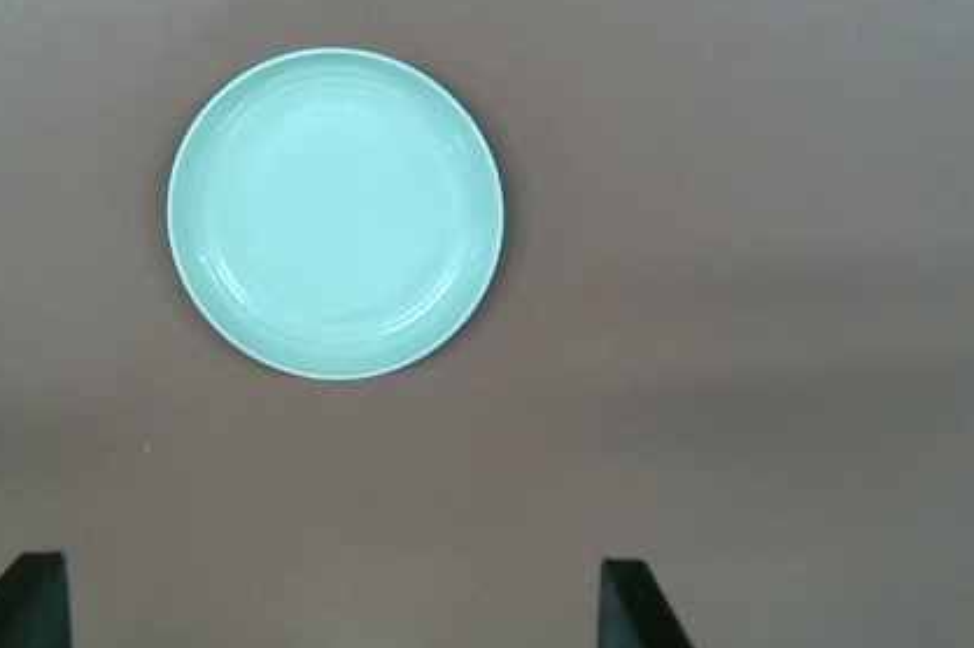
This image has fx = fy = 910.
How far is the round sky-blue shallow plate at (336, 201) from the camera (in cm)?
53.9
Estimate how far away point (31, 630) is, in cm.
13.6
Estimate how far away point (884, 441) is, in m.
0.584
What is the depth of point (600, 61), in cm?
53.9
